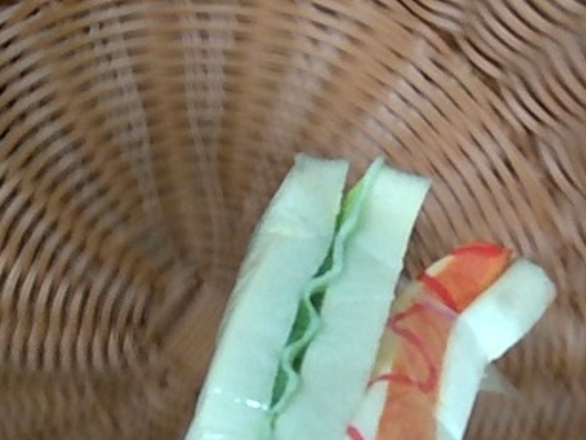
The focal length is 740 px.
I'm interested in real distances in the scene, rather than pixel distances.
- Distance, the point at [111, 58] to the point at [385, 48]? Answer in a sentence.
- The actual distance between the point at [111, 58] and the point at [385, 48] is close to 3.1 inches.
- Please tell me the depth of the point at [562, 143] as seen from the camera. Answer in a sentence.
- The point at [562, 143] lies at roughly 8.2 inches from the camera.
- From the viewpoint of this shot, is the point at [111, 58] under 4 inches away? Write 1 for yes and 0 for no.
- 0
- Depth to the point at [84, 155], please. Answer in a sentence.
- The range from the camera to the point at [84, 155] is 8.8 inches.
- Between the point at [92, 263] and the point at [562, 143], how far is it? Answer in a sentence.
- The estimated distance from the point at [92, 263] to the point at [562, 143] is 5.7 inches.
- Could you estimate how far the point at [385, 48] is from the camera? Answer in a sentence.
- The depth at the point at [385, 48] is 8.4 inches.
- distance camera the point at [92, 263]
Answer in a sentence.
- The range from the camera to the point at [92, 263] is 9.0 inches.
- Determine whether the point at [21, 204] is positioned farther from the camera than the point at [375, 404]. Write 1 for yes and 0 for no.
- 1
